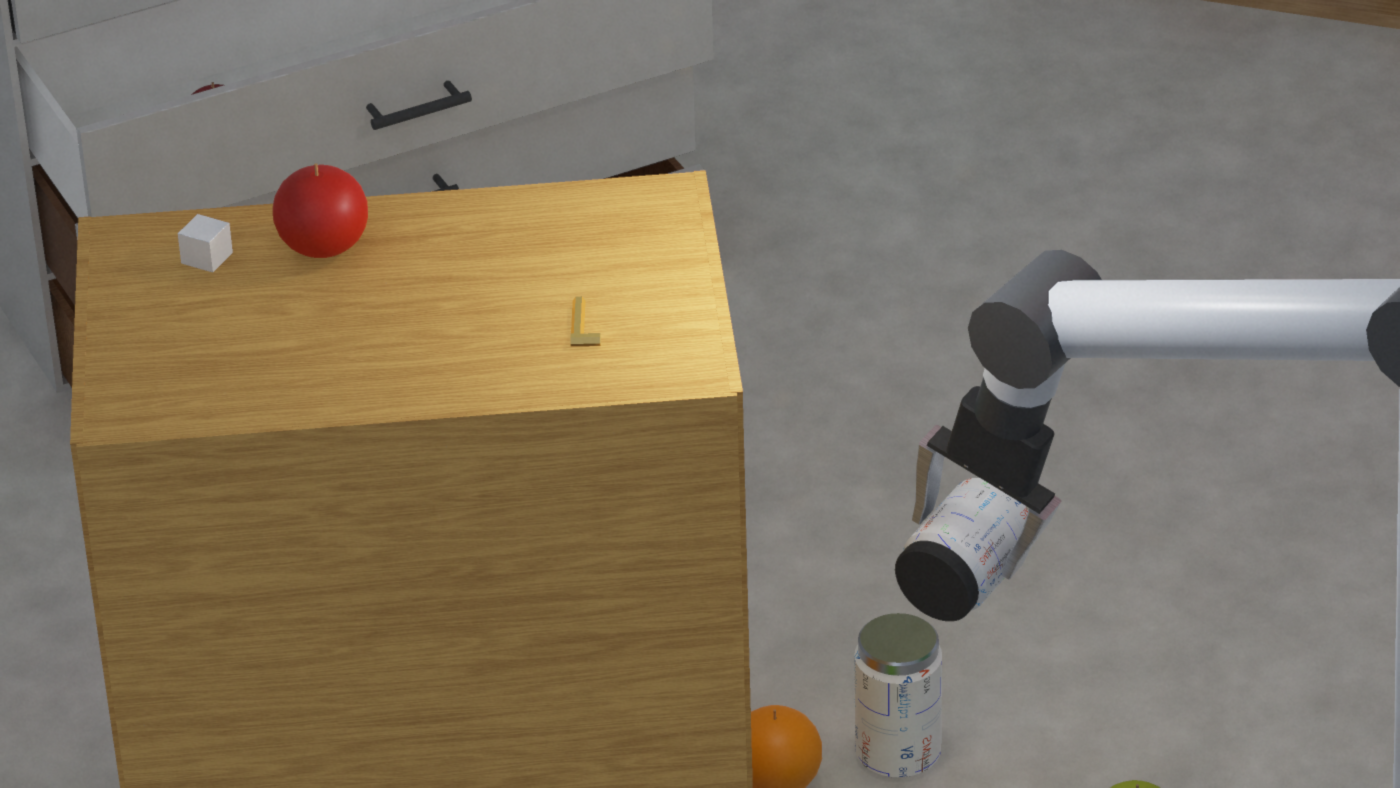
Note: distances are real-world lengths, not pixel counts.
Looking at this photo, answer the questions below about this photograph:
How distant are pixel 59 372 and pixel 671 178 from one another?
1.096 meters

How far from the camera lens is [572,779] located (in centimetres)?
344.1

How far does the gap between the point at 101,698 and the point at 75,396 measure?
79.3cm

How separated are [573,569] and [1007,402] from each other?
0.369 meters

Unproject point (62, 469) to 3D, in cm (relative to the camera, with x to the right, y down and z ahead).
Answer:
(-63.0, 7.5, 425.6)

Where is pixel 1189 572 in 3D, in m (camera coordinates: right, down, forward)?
(0.465, 0.169, 4.084)

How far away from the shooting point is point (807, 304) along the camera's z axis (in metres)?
4.443

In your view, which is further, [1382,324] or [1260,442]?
[1260,442]

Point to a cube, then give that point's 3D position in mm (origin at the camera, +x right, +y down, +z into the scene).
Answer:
[205,243], at (-385, -117, 3352)

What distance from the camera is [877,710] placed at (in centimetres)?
381.7

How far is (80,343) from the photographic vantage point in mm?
3297

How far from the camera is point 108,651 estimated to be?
3316mm

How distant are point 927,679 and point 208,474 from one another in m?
0.833

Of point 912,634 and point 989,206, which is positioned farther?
point 989,206

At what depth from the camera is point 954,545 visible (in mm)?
3503

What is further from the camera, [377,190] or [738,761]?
[377,190]

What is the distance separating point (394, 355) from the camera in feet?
10.744

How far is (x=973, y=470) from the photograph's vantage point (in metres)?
3.474
